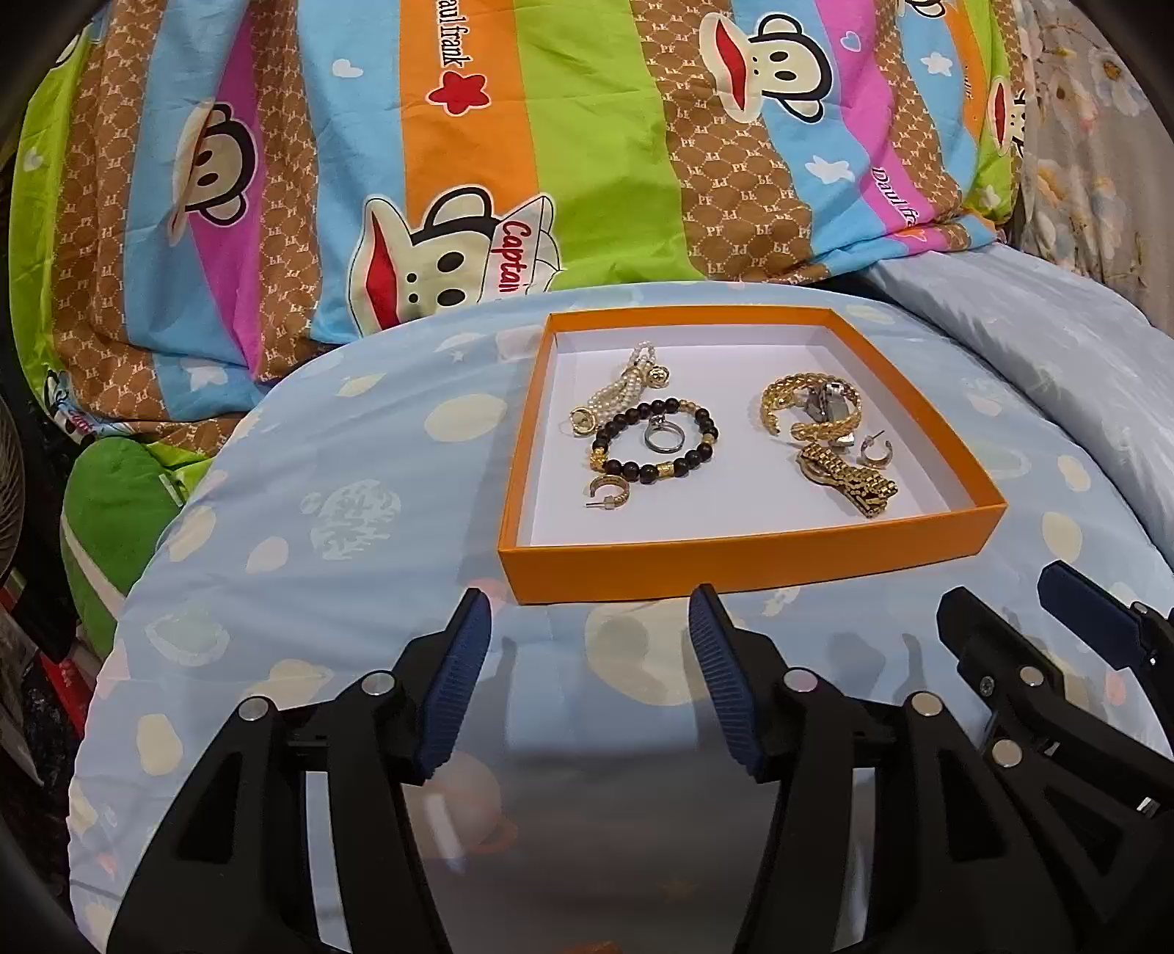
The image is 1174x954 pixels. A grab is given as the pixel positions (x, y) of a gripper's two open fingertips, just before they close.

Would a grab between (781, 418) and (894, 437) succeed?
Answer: Yes

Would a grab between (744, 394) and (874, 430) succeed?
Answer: Yes

